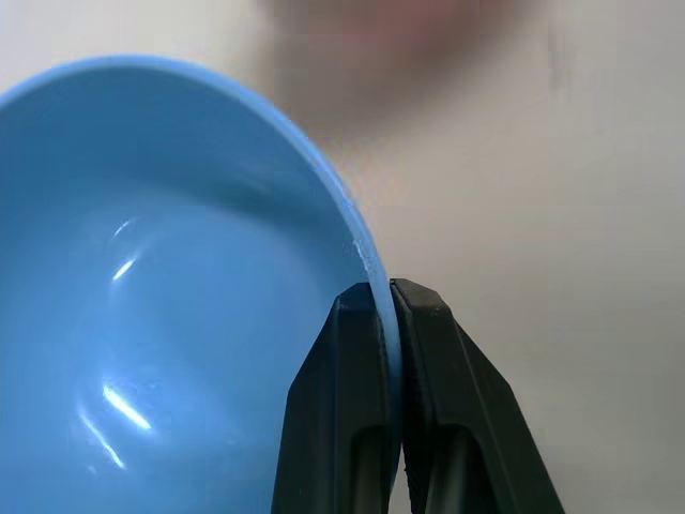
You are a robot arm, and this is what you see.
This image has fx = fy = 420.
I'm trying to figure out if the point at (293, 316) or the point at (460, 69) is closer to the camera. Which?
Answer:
the point at (293, 316)
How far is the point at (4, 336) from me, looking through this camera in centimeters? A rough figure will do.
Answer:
13 cm
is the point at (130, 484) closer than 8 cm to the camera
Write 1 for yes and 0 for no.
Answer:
0
